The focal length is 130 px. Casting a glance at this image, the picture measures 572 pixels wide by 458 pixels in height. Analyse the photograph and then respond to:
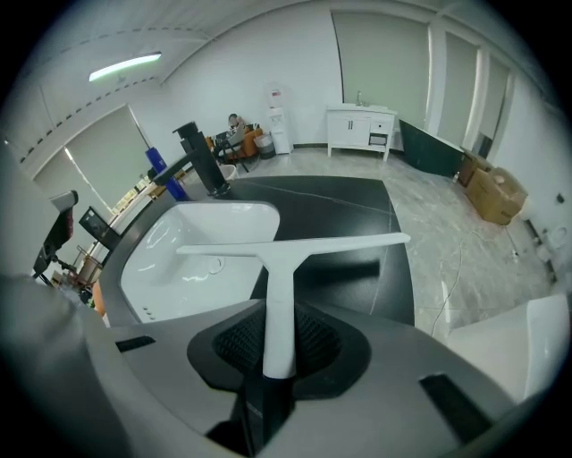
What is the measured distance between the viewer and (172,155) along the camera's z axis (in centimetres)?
266.4

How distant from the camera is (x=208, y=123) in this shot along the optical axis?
7.978ft

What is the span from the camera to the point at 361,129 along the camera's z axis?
4.902 feet

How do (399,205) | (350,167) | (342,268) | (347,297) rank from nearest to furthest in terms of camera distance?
(347,297), (342,268), (399,205), (350,167)

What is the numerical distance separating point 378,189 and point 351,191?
5.5 centimetres

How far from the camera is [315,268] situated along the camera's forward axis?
0.526ft

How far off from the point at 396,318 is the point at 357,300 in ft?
0.16

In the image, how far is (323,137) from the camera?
2137 mm

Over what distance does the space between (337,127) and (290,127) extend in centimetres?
97.1

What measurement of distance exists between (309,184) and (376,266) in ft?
0.66

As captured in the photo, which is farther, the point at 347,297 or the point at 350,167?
the point at 350,167

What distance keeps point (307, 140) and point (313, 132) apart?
0.19 meters

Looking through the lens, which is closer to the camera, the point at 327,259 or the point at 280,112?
the point at 327,259

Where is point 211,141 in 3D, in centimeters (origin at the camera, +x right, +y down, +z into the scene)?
(-171.7, -219.3, 265.7)

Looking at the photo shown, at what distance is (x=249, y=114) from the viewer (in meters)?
2.14

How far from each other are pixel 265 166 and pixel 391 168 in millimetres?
1967

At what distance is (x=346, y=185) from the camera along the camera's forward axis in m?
0.25

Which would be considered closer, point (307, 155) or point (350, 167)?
point (350, 167)

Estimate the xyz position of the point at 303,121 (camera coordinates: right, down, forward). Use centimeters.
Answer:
(37.0, -202.6, 202.1)

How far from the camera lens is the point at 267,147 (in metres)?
2.19

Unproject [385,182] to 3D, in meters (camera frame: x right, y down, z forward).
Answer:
(1.268, -0.632, 1.376)

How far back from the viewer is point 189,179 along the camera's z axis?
267.4 centimetres

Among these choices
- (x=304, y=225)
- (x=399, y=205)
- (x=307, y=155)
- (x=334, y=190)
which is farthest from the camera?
(x=307, y=155)
